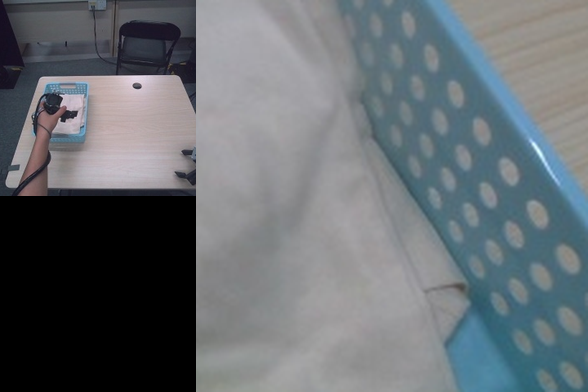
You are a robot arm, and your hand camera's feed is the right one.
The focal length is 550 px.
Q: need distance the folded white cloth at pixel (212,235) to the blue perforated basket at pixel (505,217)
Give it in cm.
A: around 9.4 cm
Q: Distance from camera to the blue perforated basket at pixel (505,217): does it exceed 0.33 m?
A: no
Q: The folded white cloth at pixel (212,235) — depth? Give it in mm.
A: around 174 mm
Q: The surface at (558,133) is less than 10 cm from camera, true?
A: no
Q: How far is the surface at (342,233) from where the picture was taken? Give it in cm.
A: around 20.1 cm
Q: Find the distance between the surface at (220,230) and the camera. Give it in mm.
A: around 176 mm
